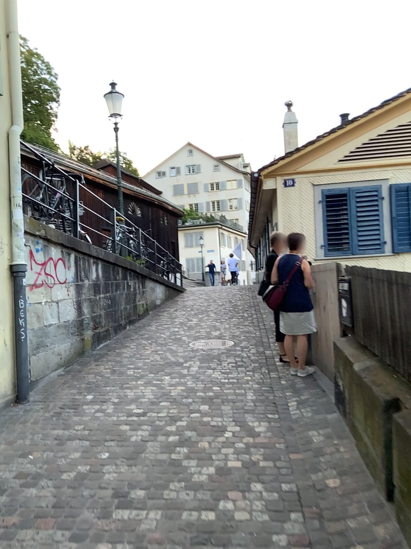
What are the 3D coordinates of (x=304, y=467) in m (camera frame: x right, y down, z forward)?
(0.64, 1.29, 2.94)

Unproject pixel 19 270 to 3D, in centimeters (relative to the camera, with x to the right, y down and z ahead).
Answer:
(-185, 2, 454)

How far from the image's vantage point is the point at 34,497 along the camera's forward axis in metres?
2.69

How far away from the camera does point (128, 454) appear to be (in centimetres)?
323

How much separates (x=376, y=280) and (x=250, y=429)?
1.59 metres

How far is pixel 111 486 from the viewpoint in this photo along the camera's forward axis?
280 cm

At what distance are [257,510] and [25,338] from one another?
10.1 feet

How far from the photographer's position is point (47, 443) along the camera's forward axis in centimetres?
344

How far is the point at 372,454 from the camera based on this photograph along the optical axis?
8.66 feet

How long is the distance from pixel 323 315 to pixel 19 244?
3117mm

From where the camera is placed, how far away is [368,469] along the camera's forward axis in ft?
9.09

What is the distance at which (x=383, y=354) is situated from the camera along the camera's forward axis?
288 cm

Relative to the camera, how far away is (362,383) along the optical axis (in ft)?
9.30

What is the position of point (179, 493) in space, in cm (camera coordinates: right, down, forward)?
(-15, 134, 272)

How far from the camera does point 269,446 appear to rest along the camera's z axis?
3.30 meters
